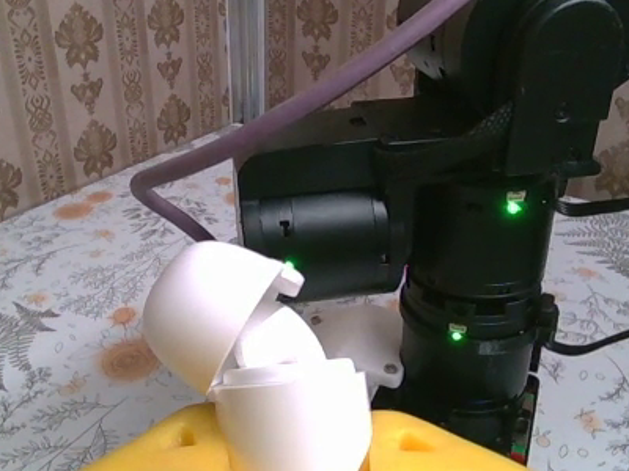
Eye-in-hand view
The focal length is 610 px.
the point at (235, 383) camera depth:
0.075 metres
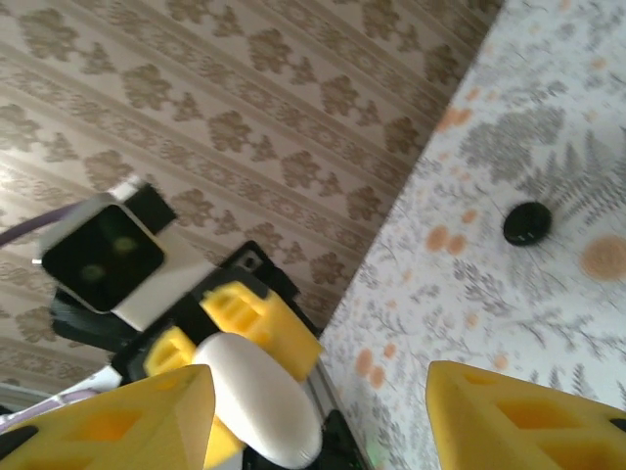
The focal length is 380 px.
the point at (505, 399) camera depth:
0.071 metres
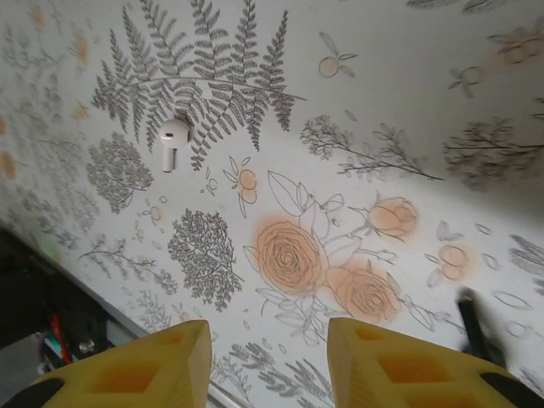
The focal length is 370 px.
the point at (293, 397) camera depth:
0.204 metres
